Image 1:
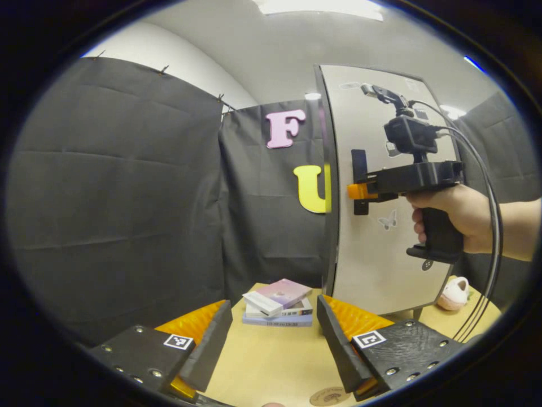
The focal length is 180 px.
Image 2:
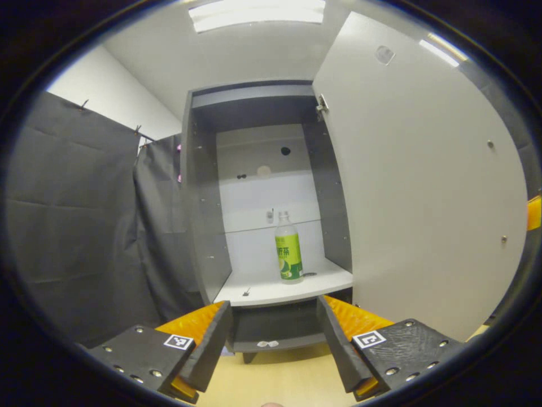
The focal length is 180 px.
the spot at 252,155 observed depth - 72.9 centimetres
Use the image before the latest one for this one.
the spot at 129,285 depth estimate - 54.5 centimetres
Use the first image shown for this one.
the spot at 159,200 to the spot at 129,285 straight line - 51.0 centimetres
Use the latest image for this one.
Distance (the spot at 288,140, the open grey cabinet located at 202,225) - 55.0 centimetres
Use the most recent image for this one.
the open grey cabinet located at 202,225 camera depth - 44.6 centimetres
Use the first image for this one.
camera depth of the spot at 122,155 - 58.1 centimetres
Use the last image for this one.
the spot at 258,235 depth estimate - 69.8 centimetres
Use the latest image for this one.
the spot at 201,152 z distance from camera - 50.1 centimetres
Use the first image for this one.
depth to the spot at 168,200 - 83.9 centimetres
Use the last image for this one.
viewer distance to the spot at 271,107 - 53.3 centimetres
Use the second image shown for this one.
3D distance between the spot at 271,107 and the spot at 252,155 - 25.3 centimetres
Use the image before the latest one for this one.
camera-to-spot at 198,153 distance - 107.0 centimetres
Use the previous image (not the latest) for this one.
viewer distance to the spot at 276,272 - 109.8 centimetres
